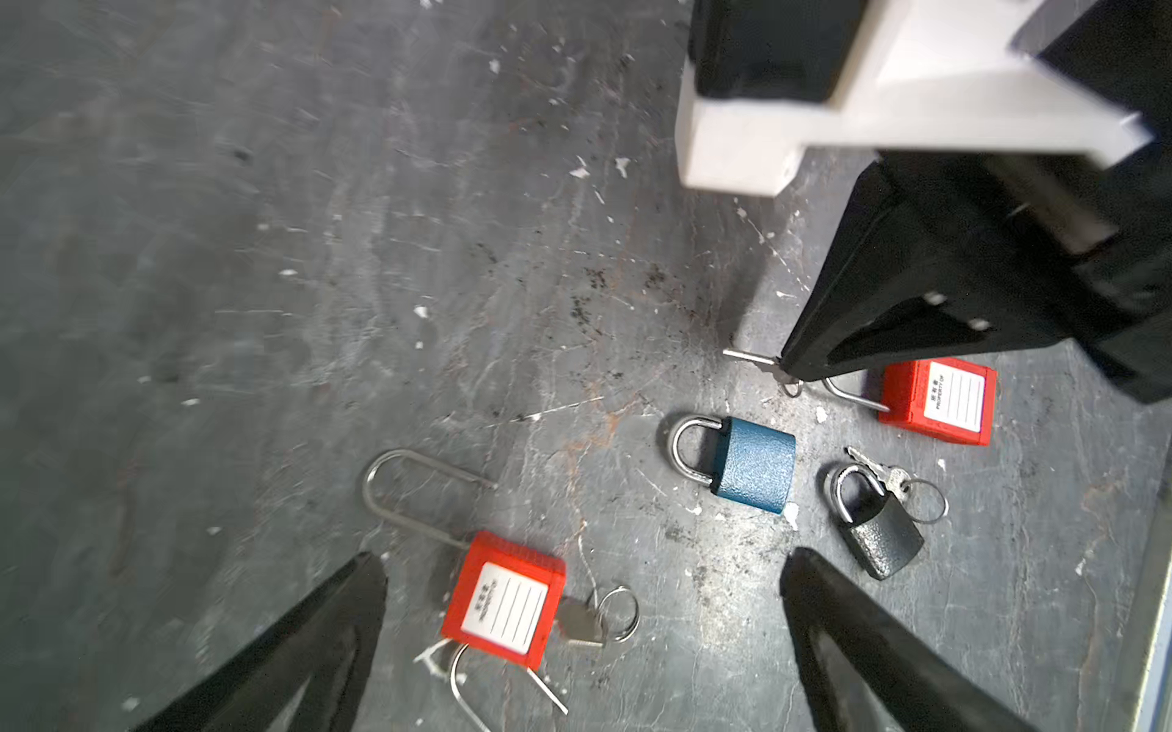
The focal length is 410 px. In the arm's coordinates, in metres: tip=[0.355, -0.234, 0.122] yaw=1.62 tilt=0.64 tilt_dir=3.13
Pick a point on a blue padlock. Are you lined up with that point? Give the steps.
Blue padlock: at (751, 479)
Going straight down, the gripper lands at: (570, 497)
Offset right in the picture ≈ 0.089 m
Offset up in the picture ≈ 0.009 m
Picture right, in the arm's axes = (cos(yaw), sin(yaw)) = (cos(1.62), sin(1.62)) = (-0.049, 0.999)
Picture up, in the arm's axes = (-sin(yaw), cos(yaw)) = (-0.999, -0.049)
Move = offset right * picture right + offset up * picture up = 0.089 * (-0.049, 0.999) + 0.009 * (-0.999, -0.049) = (-0.013, 0.088) m
New position = tip + move = (0.355, -0.234) + (-0.013, 0.088) = (0.342, -0.146) m
Distance to move = sqrt((-0.013)^2 + 0.088^2) = 0.089 m
Lined up (within 0.02 m)? 0.089 >= 0.02, so no
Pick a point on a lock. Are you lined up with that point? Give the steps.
Lock: at (885, 540)
Going straight down, the gripper lands at: (570, 497)
Offset right in the picture ≈ 0.156 m
Offset up in the picture ≈ -0.021 m
Picture right, in the arm's axes = (cos(yaw), sin(yaw)) = (cos(1.62), sin(1.62)) = (-0.049, 0.999)
Picture up, in the arm's axes = (-sin(yaw), cos(yaw)) = (-0.999, -0.049)
Move = offset right * picture right + offset up * picture up = 0.156 * (-0.049, 0.999) + (-0.021) * (-0.999, -0.049) = (0.013, 0.157) m
New position = tip + move = (0.355, -0.234) + (0.013, 0.157) = (0.368, -0.077) m
Distance to move = sqrt(0.013^2 + 0.157^2) = 0.158 m
Lined up (within 0.02 m)? 0.158 >= 0.02, so no
